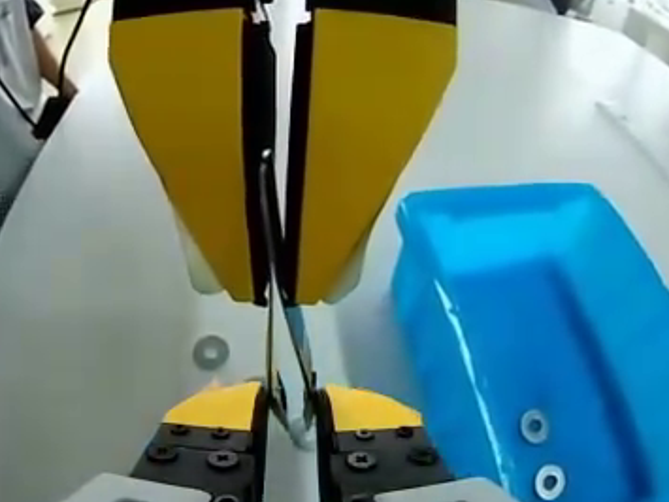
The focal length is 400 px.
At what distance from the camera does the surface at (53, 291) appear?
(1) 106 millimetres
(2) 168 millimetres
2
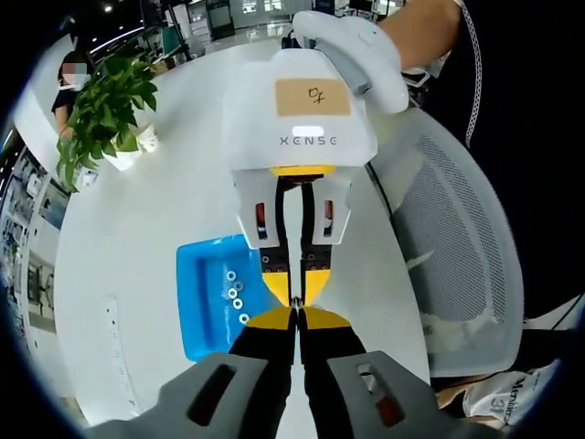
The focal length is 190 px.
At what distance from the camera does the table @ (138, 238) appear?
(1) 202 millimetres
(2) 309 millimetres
2
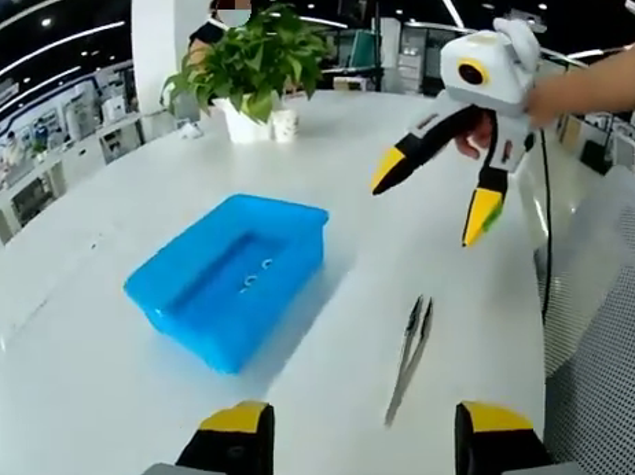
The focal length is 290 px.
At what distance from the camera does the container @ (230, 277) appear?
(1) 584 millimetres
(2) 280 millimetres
2
